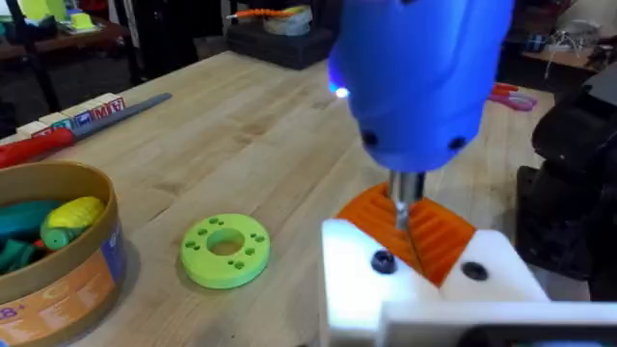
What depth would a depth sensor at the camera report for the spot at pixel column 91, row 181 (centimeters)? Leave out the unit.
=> 31.7
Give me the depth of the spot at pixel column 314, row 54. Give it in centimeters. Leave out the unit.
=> 86.1
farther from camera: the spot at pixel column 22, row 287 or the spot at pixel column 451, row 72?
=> spot at pixel column 22, row 287
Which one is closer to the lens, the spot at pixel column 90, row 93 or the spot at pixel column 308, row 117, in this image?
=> spot at pixel column 308, row 117
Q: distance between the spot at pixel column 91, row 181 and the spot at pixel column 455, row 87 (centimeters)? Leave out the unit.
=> 32.8
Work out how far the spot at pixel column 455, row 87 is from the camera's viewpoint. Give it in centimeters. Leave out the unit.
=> 8.6
